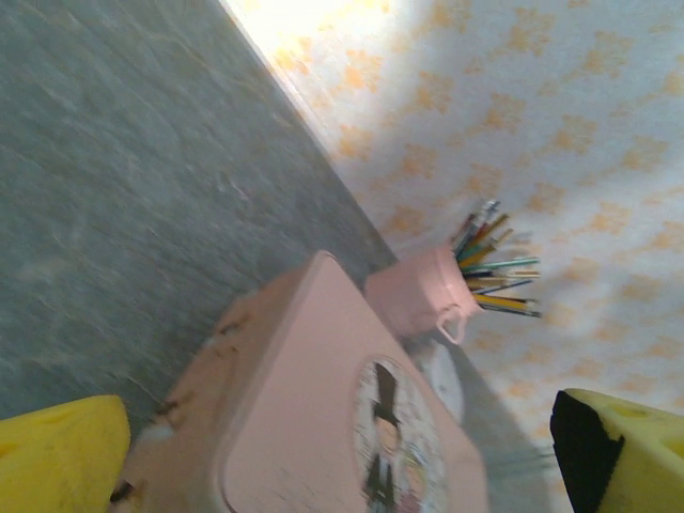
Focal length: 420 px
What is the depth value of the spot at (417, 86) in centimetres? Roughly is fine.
The spot at (417, 86) sits 54 cm from the camera.

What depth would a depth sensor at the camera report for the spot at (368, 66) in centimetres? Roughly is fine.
Looking through the camera, the spot at (368, 66) is about 53 cm away.

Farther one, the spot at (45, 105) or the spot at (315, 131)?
Seen from the camera, of the spot at (45, 105) and the spot at (315, 131) the further one is the spot at (315, 131).

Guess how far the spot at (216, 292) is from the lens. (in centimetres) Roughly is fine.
Seen from the camera, the spot at (216, 292) lies at a depth of 30 cm.

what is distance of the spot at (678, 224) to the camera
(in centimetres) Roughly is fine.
Seen from the camera, the spot at (678, 224) lies at a depth of 58 cm.

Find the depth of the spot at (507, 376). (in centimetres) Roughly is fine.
The distance between the lens and the spot at (507, 376) is 80 cm.

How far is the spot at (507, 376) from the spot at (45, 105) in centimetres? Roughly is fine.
The spot at (45, 105) lies at a distance from the spot at (507, 376) of about 81 cm.

